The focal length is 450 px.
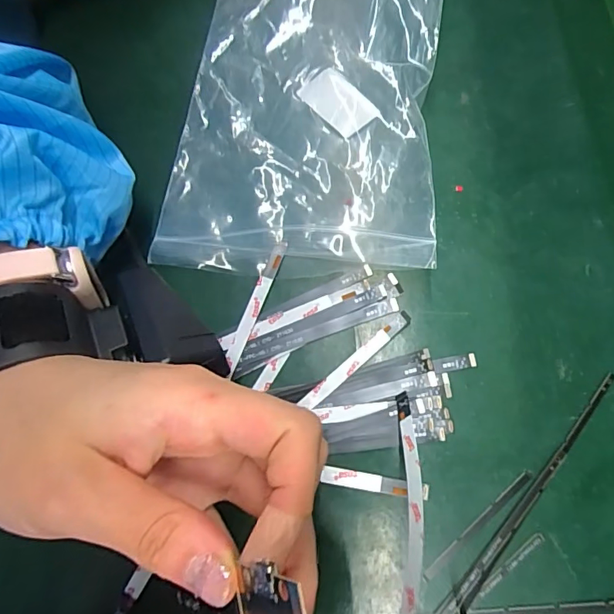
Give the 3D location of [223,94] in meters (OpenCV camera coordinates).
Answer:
(-0.053, -0.138, 0.286)

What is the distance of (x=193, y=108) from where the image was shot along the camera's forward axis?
0.288 metres

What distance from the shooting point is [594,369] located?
0.220 meters

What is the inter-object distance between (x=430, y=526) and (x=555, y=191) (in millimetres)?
191

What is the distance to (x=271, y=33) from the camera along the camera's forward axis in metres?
0.296

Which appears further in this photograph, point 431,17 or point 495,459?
point 431,17

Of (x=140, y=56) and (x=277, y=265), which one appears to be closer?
(x=277, y=265)

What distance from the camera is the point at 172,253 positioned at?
260mm

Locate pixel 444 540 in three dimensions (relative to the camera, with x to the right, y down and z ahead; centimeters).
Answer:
(6.6, 10.8, 21.7)

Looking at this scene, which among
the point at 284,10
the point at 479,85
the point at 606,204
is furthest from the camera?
the point at 284,10

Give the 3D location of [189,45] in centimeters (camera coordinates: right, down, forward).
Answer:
(-7.9, -18.1, 30.5)

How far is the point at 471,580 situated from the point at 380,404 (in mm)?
87

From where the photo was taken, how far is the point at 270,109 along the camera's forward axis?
0.281 metres

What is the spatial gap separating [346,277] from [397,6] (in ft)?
0.570

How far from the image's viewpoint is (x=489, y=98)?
0.853ft

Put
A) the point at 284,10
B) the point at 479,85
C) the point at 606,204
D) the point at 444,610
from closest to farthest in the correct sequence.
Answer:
the point at 444,610
the point at 606,204
the point at 479,85
the point at 284,10

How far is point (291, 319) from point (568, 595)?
0.597ft

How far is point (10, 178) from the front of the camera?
0.650 feet

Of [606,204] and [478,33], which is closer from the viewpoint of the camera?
[606,204]

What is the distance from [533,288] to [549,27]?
183 mm

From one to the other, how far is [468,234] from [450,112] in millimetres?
84

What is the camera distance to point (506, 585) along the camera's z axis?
0.690 ft

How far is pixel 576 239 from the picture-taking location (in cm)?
23.3
